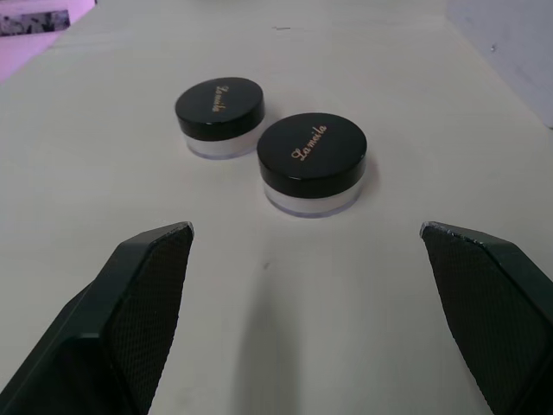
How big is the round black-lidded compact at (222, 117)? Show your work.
Physical span ~ 5.2 cm
Edges: (179, 123), (264, 113)
Span in the image = sqrt((264 - 179)**2 + (123 - 113)**2) = 86 px
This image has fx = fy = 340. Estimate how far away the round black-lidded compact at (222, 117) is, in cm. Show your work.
Distance from the camera = focal length * physical span / span in the image = 340 * 5.2 / 86 = 20.6 cm
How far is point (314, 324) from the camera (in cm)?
13.2
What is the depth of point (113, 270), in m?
0.066
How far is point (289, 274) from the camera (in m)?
0.149
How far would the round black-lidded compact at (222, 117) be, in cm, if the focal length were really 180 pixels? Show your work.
Distance from the camera = focal length * physical span / span in the image = 180 * 5.2 / 86 = 10.9 cm
